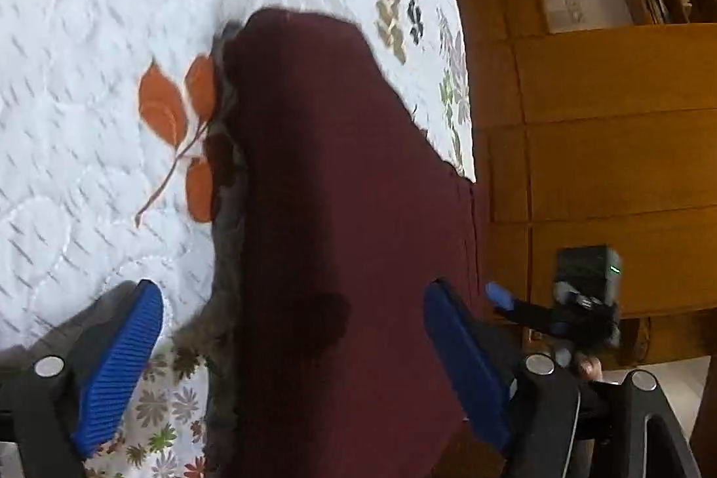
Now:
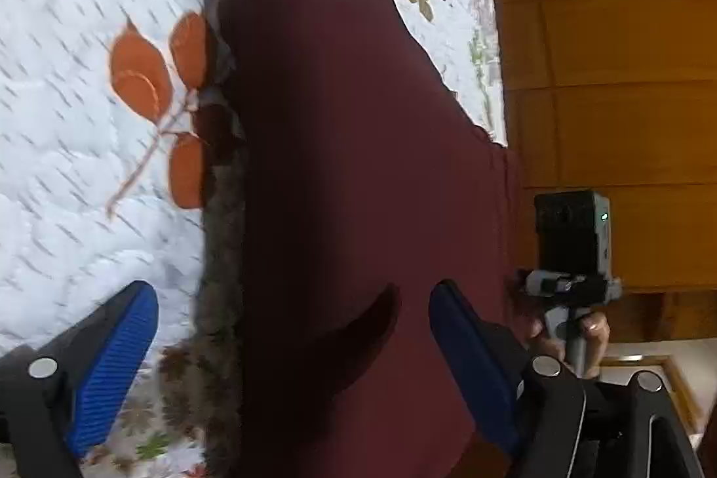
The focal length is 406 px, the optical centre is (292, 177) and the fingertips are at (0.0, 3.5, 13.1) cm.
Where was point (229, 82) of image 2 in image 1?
[231, 117]
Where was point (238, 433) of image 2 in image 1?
[234, 433]
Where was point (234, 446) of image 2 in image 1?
[230, 445]
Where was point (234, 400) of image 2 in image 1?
[232, 400]
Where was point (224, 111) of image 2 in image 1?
[227, 141]
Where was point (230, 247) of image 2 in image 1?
[232, 259]
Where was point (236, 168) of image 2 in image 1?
[237, 190]
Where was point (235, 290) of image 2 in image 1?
[235, 297]
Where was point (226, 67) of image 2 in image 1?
[229, 103]
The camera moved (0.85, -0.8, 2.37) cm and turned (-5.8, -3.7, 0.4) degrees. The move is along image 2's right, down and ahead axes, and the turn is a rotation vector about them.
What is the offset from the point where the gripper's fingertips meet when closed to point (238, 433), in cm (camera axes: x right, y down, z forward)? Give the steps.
Match in image 1: (234, 433)
Lens distortion: noticeable, but triangulation still works here
Without the rotation = (234, 433) rotated by (5.8, 3.7, -0.4) degrees = (265, 378)
Shift in y = 378 − 433 = -55 px
Pixels from centre = 378 − 177 = 201 px
Depth = (focal length × move down − pixels from centre × move ahead) / shift = (406 × (-0.8) − 201 × 2.37) / (-55) = (-324.8 − 476.37) / (-55) = -801.17 / (-55) = 14.6 cm
Right of the camera ≈ -2.3 cm
Down from the camera ≈ 10.8 cm
From the fingertips = (right, down, depth) − fingertips = (-2.3, 10.8, 14.6) − (0.0, 3.5, 13.1) = (-2.3, 7.3, 1.5) cm
Between the fingers? no
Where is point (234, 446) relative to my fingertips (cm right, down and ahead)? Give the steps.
Match in image 1: (230, 445)
Lens distortion: noticeable, but triangulation still works here
Without the rotation = (230, 445) rotated by (5.8, 3.7, -0.4) degrees = (261, 388)
Shift in y = 388 − 446 = -58 px
Pixels from centre = 388 − 177 = 211 px
Depth = (focal length × move down − pixels from centre × move ahead) / shift = (406 × (-0.8) − 211 × 2.37) / (-58) = (-324.8 − 500.07) / (-58) = -824.87 / (-58) = 14.2 cm
Right of the camera ≈ -2.4 cm
Down from the camera ≈ 11.3 cm
From the fingertips = (right, down, depth) − fingertips = (-2.4, 11.3, 14.2) − (0.0, 3.5, 13.1) = (-2.4, 7.8, 1.1) cm
Between the fingers? no
